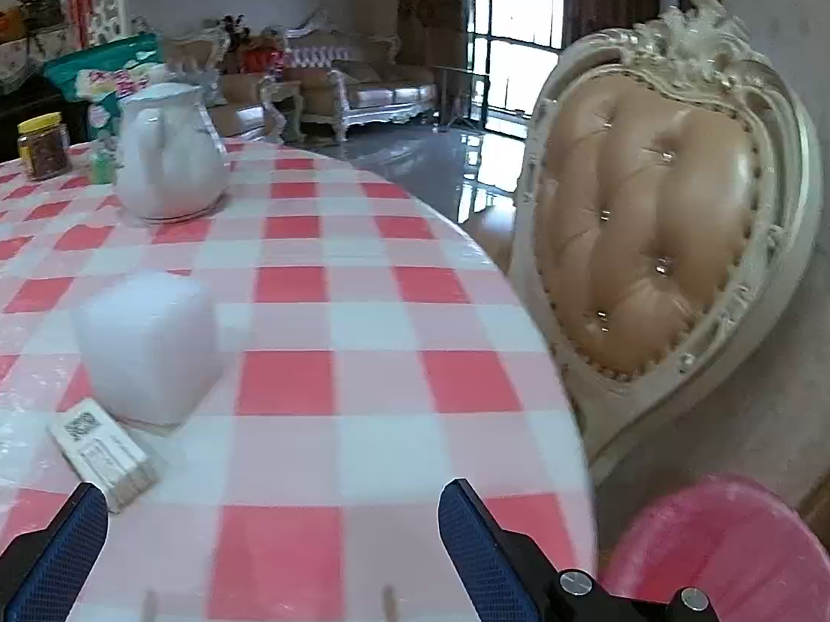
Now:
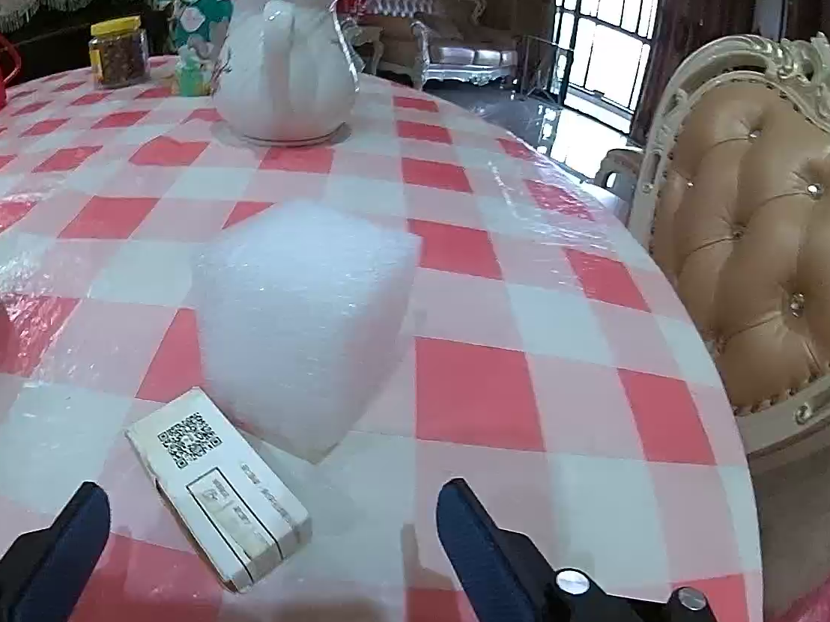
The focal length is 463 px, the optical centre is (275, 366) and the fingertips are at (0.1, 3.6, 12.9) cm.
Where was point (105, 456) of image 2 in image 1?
[38, 446]
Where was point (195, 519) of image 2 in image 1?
[85, 470]
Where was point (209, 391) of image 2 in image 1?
[95, 398]
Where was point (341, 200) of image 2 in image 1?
[207, 261]
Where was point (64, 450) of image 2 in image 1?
[11, 448]
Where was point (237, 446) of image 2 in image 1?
[110, 427]
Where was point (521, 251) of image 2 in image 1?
[352, 275]
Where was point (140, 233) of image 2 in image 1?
[61, 304]
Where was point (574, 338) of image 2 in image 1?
[384, 334]
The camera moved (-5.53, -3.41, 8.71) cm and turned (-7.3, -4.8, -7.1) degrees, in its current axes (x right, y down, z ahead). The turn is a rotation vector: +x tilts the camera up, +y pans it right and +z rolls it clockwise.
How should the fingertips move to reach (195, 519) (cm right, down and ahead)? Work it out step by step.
In image 1: (85, 470)
Lens distortion: significant, but it mostly cancels in the depth
With the camera's turn undone = (85, 470) rotated by (7.3, 4.8, 7.1) degrees = (124, 387)
Parallax in y = 387 - 519 = -132 px
Pixels from centre = 387 - 366 = 21 px
Depth = (focal length * move down - pixels from centre * move ahead) / parallax = (463 * (-3.41) - 21 * 8.71) / (-132) = (-1578.83 - 182.91) / (-132) = -1761.74 / (-132) = 13.3 cm
Right of the camera ~ -2.4 cm
Down from the camera ~ 4.6 cm
Offset = (right, down, depth) - fingertips = (-2.4, 4.6, 13.3) - (0.1, 3.6, 12.9) = (-2.5, 1.0, 0.4) cm
Between the fingers? maybe
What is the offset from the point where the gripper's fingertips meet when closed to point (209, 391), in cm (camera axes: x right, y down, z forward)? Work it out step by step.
In image 1: (95, 398)
Lens distortion: small
With the camera's turn undone = (95, 398) rotated by (7.3, 4.8, 7.1) degrees = (139, 319)
Parallax in y = 319 - 391 = -72 px
Pixels from centre = 319 - 366 = -47 px
Depth = (focal length * move down - pixels from centre * move ahead) / parallax = (463 * (-3.41) - (-47) * 8.71) / (-72) = (-1578.83 - (-409.37)) / (-72) = -1169.46 / (-72) = 16.2 cm
Right of the camera = (x - centre x) * depth / focal length = (209 - 275) * 16.2 / 463 = -2.3 cm
Down from the camera = (y - centre y) * depth / focal length = (391 - 366) * 16.2 / 463 = 0.9 cm
Offset = (right, down, depth) - fingertips = (-2.3, 0.9, 16.2) - (0.1, 3.6, 12.9) = (-2.4, -2.7, 3.3) cm
Between the fingers? no
